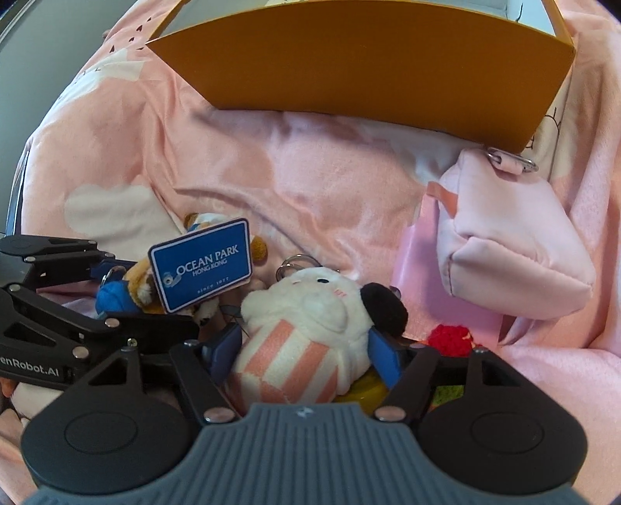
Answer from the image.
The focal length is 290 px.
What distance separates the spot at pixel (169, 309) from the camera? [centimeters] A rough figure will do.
approx. 13 centimeters
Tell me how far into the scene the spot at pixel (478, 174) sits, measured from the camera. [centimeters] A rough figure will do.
approx. 14 centimeters
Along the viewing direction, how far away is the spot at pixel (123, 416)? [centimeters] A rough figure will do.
approx. 5 centimeters
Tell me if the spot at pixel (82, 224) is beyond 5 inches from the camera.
yes
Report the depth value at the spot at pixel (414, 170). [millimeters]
approx. 196 millimeters
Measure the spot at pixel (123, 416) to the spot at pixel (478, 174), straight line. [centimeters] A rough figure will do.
approx. 18 centimeters
